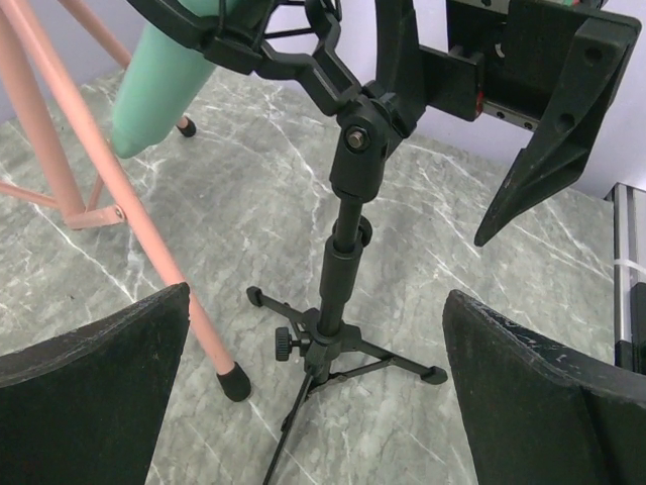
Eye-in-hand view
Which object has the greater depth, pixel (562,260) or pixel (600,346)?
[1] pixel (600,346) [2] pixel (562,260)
2
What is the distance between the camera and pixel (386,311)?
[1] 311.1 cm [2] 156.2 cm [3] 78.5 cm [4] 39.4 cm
4
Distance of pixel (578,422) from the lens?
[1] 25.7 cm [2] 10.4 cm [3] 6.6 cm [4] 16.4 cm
3
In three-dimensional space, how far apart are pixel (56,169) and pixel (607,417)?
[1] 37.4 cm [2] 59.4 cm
1
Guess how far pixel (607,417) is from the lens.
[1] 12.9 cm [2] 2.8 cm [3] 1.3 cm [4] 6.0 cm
4
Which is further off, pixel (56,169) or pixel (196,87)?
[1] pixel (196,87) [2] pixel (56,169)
2
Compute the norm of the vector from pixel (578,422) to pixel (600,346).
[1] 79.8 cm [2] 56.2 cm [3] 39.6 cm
3
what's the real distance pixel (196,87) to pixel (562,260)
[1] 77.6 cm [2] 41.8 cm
2
